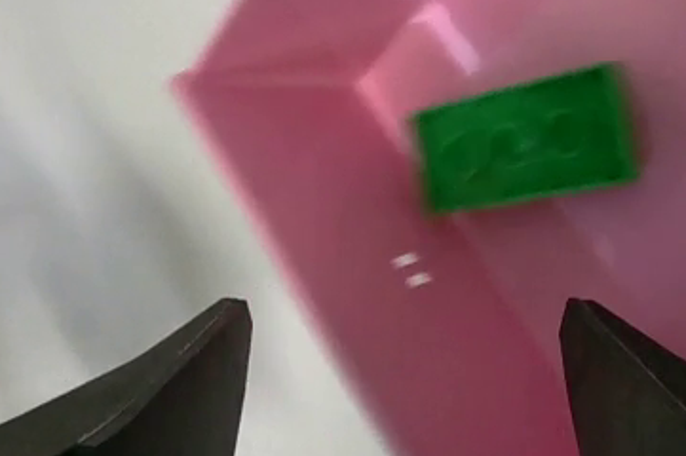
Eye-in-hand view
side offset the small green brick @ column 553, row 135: Right by 4.0 cm.
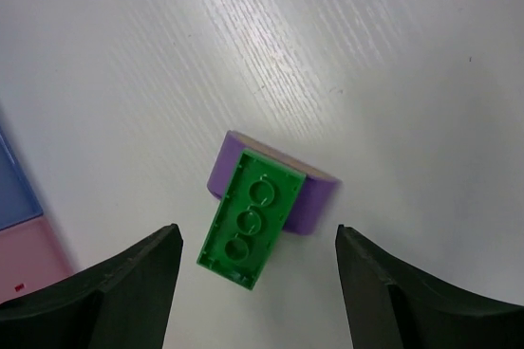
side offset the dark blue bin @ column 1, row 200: Left by 15.0 cm.
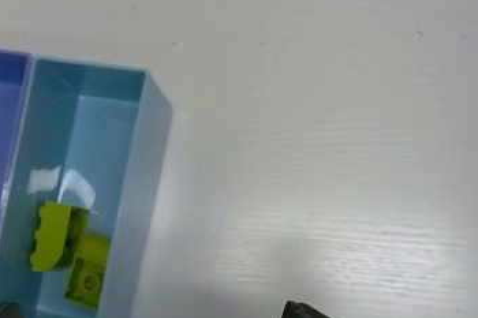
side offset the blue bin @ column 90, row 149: Left by 4.4 cm.
